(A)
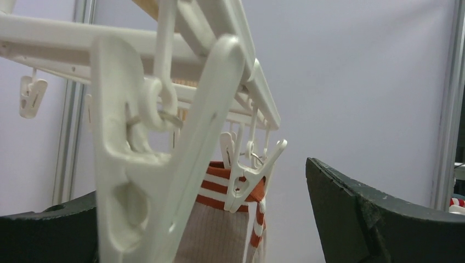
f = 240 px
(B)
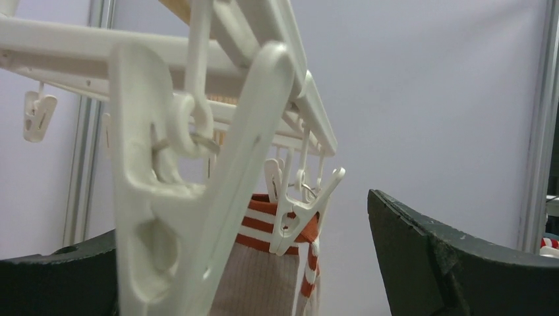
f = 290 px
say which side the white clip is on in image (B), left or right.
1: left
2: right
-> 1
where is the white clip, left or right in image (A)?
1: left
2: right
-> 1
